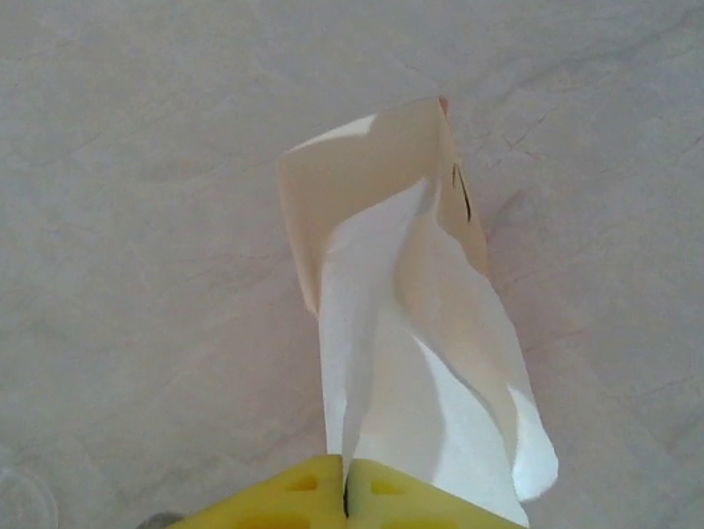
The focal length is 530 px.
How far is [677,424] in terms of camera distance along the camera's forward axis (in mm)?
229

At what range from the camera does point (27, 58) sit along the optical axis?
30.4 centimetres

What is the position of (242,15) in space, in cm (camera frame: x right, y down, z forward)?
(-6.0, -13.5, 29.2)

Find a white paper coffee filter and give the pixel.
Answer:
(418, 367)

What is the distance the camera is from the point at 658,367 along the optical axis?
234 mm

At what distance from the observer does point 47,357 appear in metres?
0.268

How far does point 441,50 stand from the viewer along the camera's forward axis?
27.5 cm

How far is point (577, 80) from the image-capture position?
264 mm

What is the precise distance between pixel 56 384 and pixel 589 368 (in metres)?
0.260

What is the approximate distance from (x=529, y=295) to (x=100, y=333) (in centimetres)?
21.3

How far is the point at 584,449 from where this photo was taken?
231 millimetres

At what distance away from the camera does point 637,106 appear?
0.847 ft

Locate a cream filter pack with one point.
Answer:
[364, 177]

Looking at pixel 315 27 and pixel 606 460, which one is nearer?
pixel 606 460

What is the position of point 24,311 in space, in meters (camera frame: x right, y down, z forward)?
(-0.173, 0.025, 0.274)

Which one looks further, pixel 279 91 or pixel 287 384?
pixel 279 91

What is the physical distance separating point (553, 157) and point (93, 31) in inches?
10.25

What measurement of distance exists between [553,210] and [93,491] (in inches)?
10.25
